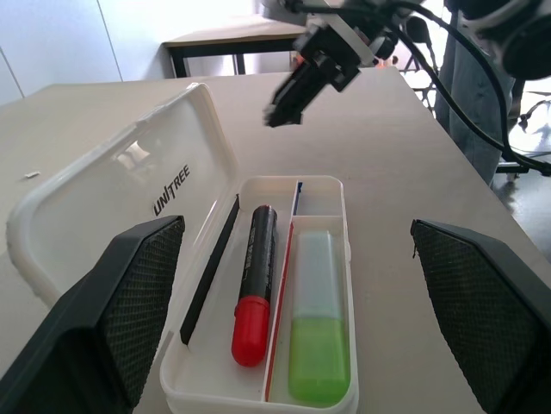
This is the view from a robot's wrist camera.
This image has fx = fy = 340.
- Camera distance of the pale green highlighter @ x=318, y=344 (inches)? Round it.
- 6 in from the camera.
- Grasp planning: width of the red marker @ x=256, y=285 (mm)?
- Best guess: 16 mm.
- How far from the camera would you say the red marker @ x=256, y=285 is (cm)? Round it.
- About 18 cm.
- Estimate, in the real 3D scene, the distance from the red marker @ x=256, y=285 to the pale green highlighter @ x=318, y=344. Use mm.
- It's about 47 mm.
